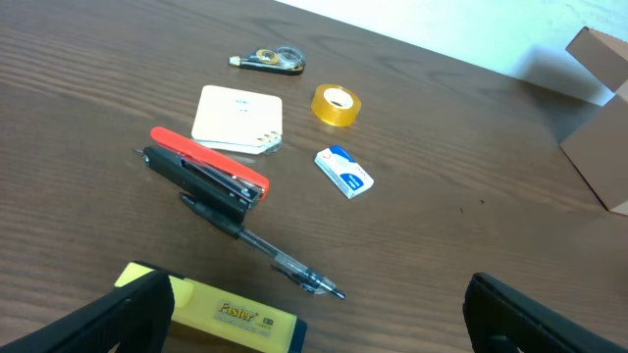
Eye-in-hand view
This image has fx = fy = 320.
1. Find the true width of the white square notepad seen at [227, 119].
Approximately 0.079 m.
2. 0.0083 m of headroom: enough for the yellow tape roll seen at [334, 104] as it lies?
No
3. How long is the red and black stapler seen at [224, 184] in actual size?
around 0.091 m
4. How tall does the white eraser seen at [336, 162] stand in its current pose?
I'd say 0.016 m.
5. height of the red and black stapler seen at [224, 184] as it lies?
It stands 0.021 m high.
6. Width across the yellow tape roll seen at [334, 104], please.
About 0.051 m across.
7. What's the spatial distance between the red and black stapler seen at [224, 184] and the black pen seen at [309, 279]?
Around 0.095 m.
